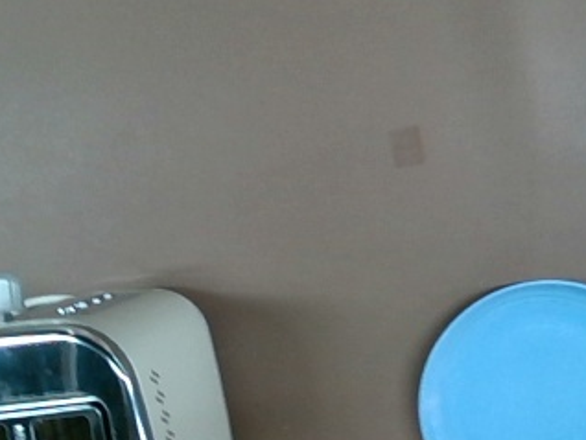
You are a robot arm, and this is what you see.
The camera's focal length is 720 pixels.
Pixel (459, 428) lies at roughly 556 millimetres from the camera.
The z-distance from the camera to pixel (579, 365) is 541 millimetres.
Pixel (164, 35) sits 590 millimetres from the camera.
